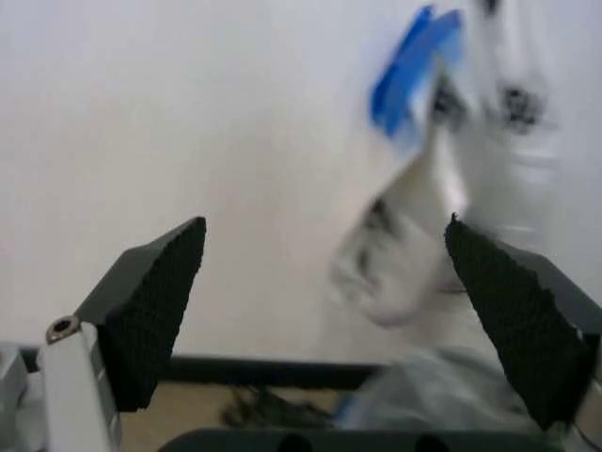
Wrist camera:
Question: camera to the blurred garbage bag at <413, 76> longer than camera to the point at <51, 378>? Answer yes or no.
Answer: yes

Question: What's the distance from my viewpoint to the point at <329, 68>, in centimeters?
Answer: 40.3 centimeters

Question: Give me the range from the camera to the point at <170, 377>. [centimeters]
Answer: 57.7 centimeters

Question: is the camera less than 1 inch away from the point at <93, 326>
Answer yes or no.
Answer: no

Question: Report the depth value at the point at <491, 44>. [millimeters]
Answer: 380 millimeters

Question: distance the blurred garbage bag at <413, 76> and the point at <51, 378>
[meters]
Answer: 0.353 meters

